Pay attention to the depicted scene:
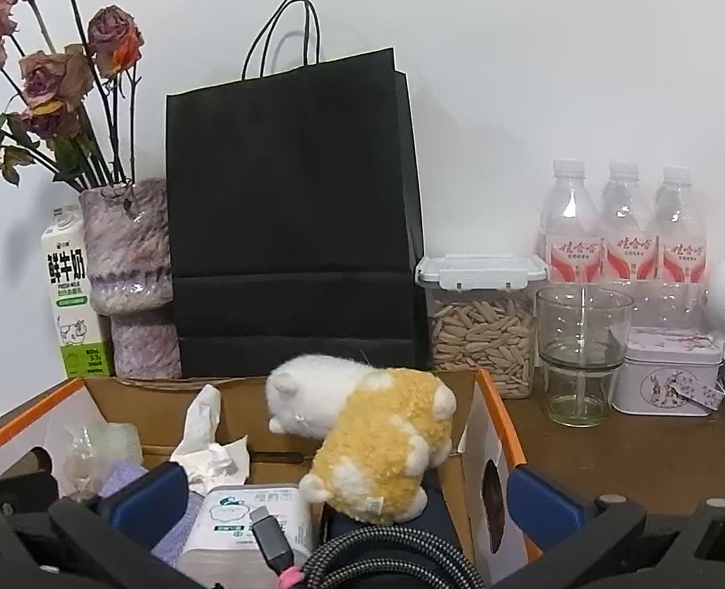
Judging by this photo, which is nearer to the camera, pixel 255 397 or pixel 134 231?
pixel 255 397

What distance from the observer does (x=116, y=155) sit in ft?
1.557

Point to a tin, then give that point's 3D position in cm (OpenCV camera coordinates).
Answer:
(668,376), at (27.5, 6.6, 37.4)

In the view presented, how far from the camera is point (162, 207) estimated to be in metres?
0.517

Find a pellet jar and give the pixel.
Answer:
(481,317)

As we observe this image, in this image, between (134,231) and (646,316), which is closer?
(646,316)

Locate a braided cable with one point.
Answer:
[388,561]

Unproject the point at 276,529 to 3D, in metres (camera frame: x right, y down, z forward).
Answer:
(-0.036, 0.098, 0.186)

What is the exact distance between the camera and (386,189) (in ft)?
1.387

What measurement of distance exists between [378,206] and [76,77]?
1.095 ft

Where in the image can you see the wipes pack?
[243, 531]

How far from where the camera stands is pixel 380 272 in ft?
1.448

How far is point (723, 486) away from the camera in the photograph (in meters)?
0.260

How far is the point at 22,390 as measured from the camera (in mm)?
772

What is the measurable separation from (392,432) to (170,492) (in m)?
0.136

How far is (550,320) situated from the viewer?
1.365 ft

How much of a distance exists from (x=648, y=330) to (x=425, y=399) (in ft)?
0.986

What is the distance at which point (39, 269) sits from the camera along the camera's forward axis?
697 mm

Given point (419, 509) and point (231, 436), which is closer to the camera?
point (419, 509)

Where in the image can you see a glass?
[583,350]

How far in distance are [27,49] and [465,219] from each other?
29.49 inches

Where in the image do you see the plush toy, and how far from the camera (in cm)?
[375,435], 22.9 cm

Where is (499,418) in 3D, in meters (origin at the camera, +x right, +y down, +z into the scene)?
(0.077, 0.068, 0.260)
